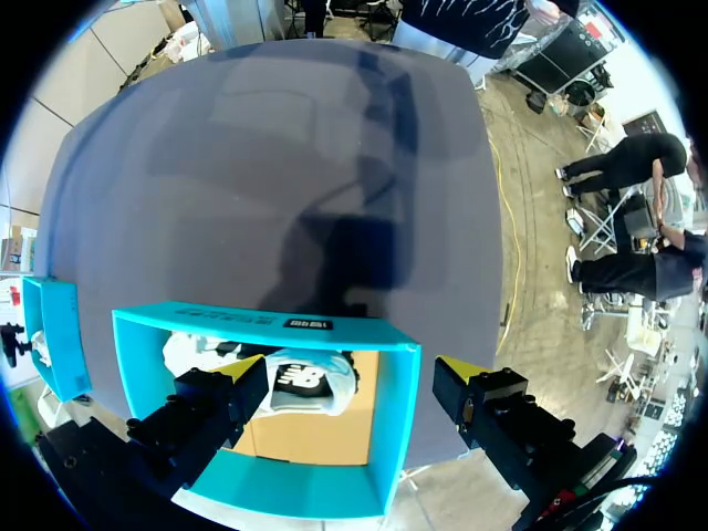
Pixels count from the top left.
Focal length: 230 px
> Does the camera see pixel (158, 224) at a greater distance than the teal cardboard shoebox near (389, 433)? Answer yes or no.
Yes
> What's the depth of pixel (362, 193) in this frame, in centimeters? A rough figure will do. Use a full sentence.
Pixel (362, 193) has a depth from the camera of 35 cm.
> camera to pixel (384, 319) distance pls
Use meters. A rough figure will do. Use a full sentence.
Seen from the camera, pixel (384, 319) lies at a depth of 0.35 m.
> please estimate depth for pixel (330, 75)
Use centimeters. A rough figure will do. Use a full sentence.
Relative to the camera, pixel (330, 75) sits at a depth of 36 cm.
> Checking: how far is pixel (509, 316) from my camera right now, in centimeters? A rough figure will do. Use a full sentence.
In camera coordinates, pixel (509, 316) has a depth of 123 cm.
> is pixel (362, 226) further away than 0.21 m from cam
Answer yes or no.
Yes
